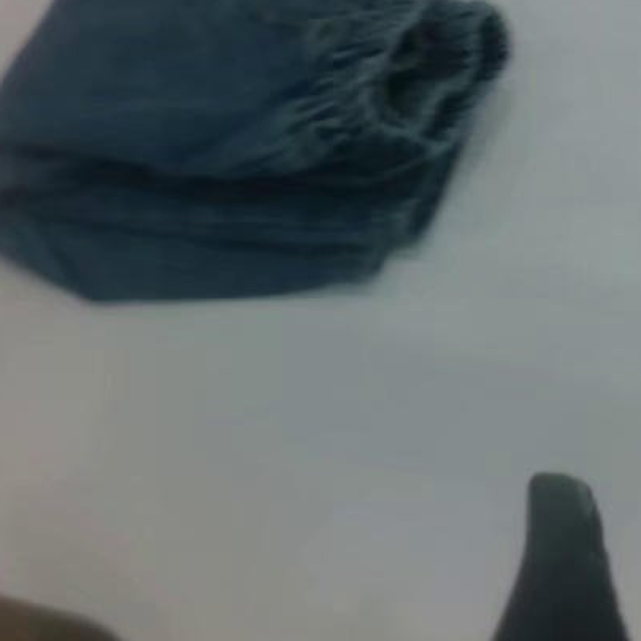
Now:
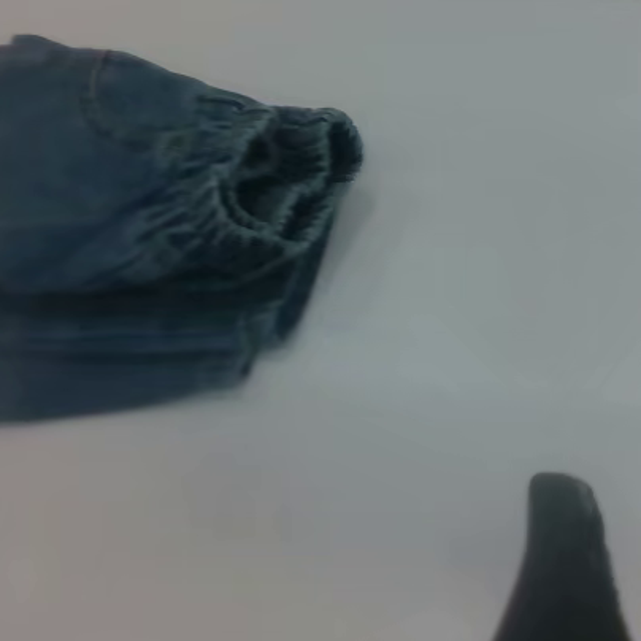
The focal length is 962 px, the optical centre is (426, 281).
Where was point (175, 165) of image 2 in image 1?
[324, 56]
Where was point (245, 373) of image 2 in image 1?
[375, 269]
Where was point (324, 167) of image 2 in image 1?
[471, 63]
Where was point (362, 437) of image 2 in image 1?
[490, 343]
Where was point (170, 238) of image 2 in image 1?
[318, 132]
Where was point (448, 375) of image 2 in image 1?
[580, 289]
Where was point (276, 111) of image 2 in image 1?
[428, 3]
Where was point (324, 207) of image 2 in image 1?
[467, 106]
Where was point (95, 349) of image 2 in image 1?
[239, 234]
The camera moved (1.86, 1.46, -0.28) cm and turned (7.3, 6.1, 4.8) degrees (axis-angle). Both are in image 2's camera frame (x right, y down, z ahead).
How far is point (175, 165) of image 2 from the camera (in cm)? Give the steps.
In image 1: (324, 56)
Lens distortion: small
Corrected for the turn = (324, 56) rotated by (-7.3, -6.1, -4.8) degrees = (209, 193)
Parallax in x = 209 - 175 = 34 px
Pixels from centre = 209 - 426 = -217 px
Depth = (focal length * move right - pixels from centre * move ahead) / parallax = (962 * 1.86 - (-217) * (-0.28)) / 34 = (1789.32 - 60.76) / 34 = 1728.56 / 34 = 50.8 cm
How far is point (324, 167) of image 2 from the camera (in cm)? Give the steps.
In image 1: (471, 63)
Lens distortion: small
Corrected for the turn = (471, 63) rotated by (-7.3, -6.1, -4.8) degrees = (356, 190)
Parallax in x = 356 - 324 = 32 px
Pixels from centre = 356 - 426 = -70 px
Depth = (focal length * move right - pixels from centre * move ahead) / parallax = (962 * 1.86 - (-70) * (-0.28)) / 32 = (1789.32 - 19.6) / 32 = 1769.72 / 32 = 55.3 cm
